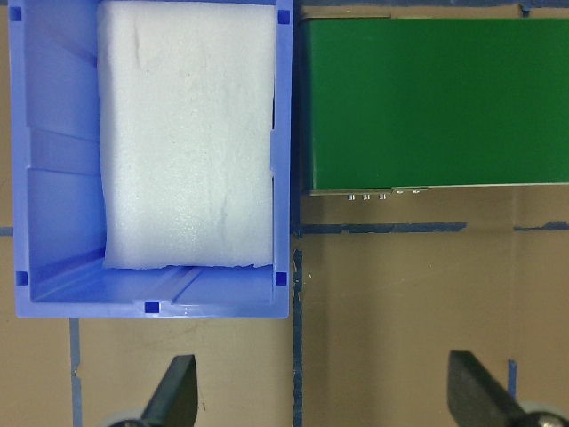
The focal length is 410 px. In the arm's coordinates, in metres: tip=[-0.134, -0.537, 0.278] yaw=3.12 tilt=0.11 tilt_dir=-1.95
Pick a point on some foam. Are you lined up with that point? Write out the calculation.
Foam: at (187, 68)
Going straight down, the gripper lands at: (291, 265)
Gap right in the picture ≈ -0.098 m
Gap up in the picture ≈ 0.200 m
Picture right, in the arm's axes = (cos(yaw), sin(yaw)) = (cos(3.12), sin(3.12)) = (-1.000, 0.022)
Picture up, in the arm's axes = (-sin(yaw), cos(yaw)) = (-0.022, -1.000)
Move = gap right * picture right + gap up * picture up = -0.098 * (-1.000, 0.022) + 0.200 * (-0.022, -1.000) = (0.094, -0.202) m
New position = tip + move = (-0.134, -0.537) + (0.094, -0.202) = (-0.040, -0.739) m
Length of the move = sqrt(0.094^2 + (-0.202)^2) = 0.223 m
Lined up (within 0.02 m)? 0.223 >= 0.02, so no
